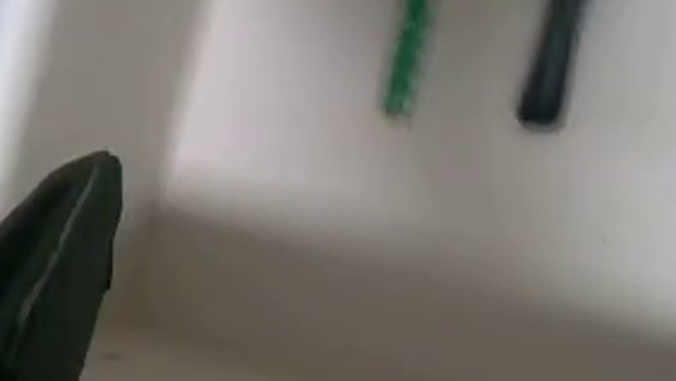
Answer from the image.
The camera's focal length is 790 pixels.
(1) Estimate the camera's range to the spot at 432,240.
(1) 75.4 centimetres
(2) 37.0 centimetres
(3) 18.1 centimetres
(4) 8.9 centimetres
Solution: 2
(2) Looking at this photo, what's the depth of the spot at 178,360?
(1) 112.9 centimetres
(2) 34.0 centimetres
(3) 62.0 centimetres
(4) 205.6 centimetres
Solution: 2
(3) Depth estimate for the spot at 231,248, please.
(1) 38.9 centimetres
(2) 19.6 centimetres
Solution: 1
